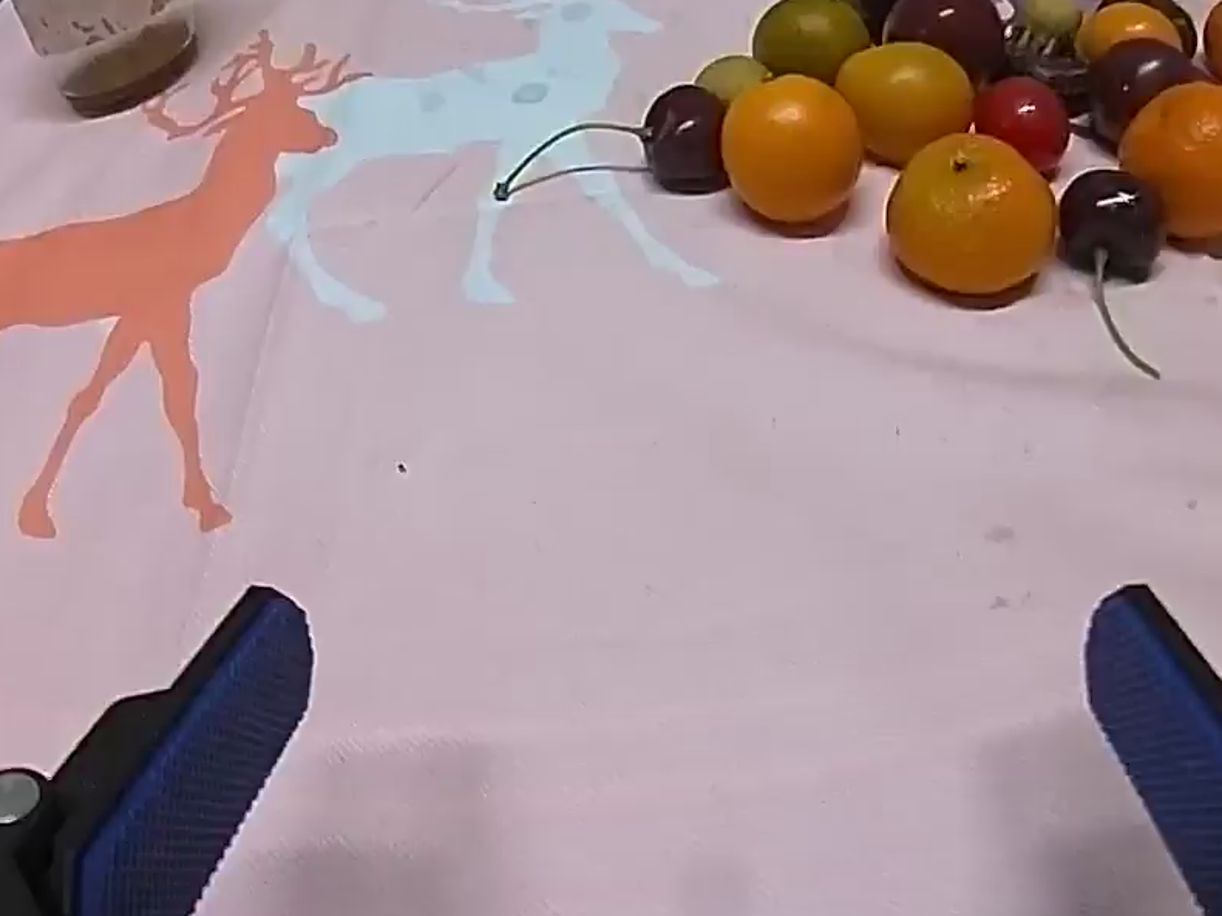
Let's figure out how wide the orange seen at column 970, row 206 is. approximately 4.2 cm
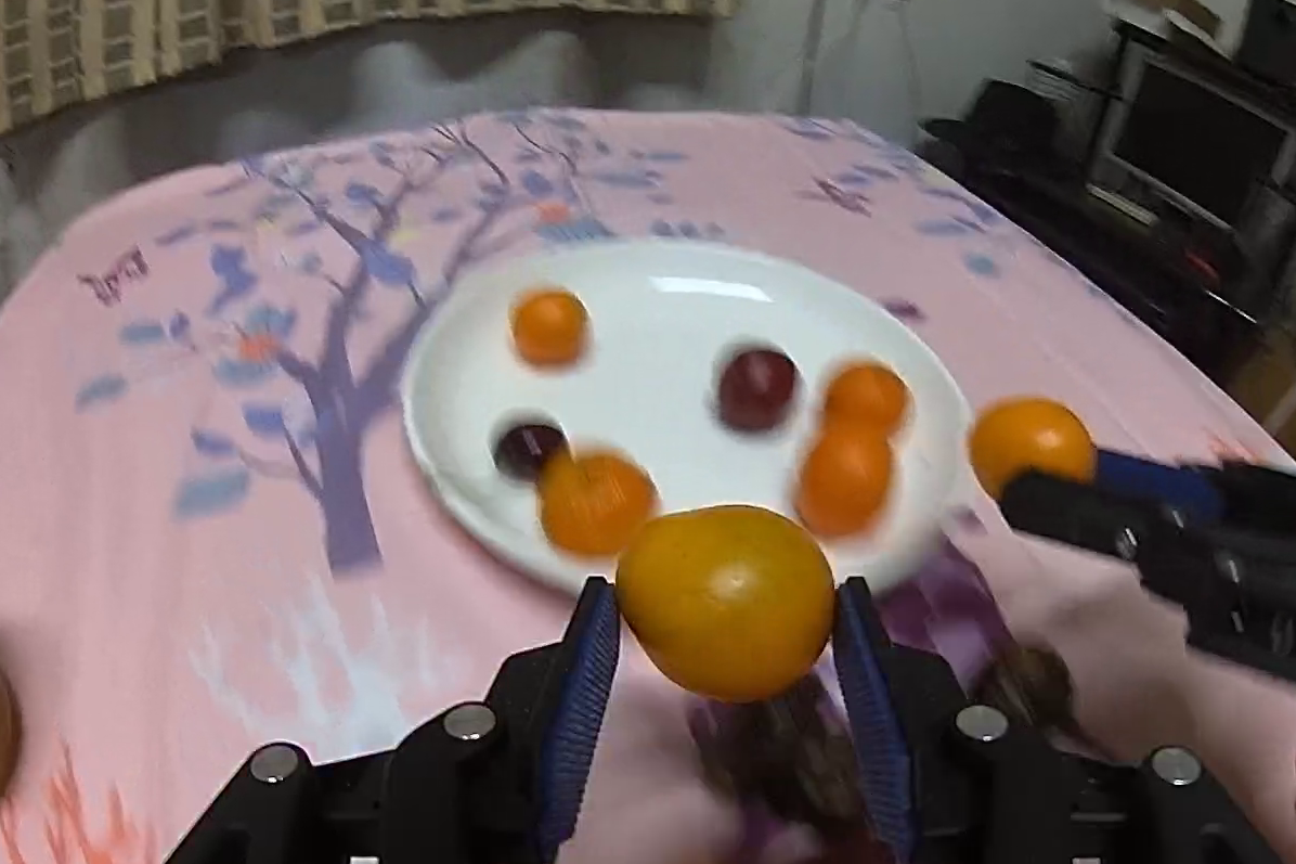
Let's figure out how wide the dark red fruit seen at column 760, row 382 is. approximately 3.5 cm
